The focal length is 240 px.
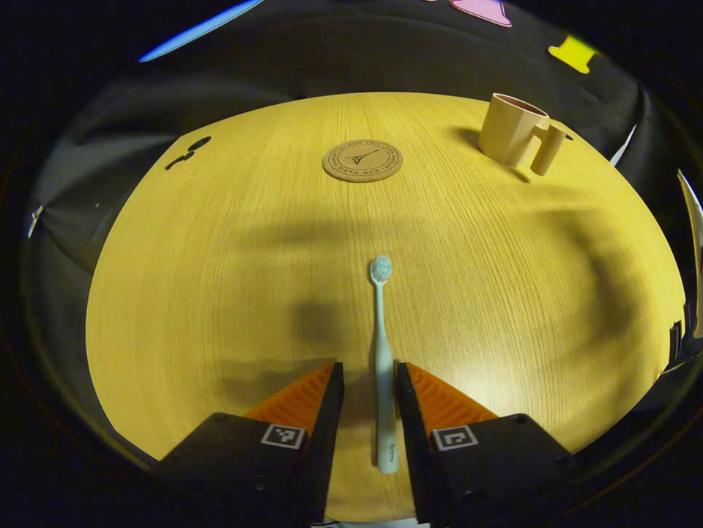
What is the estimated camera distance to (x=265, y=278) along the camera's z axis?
17.8 centimetres

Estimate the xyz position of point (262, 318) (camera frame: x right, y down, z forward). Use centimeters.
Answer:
(-6.7, 4.5, 16.1)

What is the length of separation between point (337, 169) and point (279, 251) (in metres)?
0.119

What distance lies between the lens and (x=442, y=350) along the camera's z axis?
5.46 inches

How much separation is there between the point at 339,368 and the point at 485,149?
0.318 meters

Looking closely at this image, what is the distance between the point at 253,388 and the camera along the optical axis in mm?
135

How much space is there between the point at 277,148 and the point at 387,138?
146 millimetres

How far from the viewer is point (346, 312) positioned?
0.523 feet

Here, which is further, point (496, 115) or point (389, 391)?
point (496, 115)

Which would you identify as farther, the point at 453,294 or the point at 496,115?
the point at 496,115

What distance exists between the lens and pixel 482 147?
0.239 metres

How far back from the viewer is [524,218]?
0.185 meters

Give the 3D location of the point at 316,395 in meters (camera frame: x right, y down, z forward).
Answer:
(-0.019, 0.074, 0.099)

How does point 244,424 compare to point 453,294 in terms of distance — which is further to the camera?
point 453,294

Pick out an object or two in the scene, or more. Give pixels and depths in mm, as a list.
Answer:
- pale toothbrush (382, 352): 139 mm
- wooden table (212, 294): 174 mm
- beige handled cup (516, 132): 178 mm
- round cork coaster (362, 160): 237 mm

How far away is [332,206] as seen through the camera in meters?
0.208

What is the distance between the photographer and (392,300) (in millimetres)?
160

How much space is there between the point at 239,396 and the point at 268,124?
0.429m
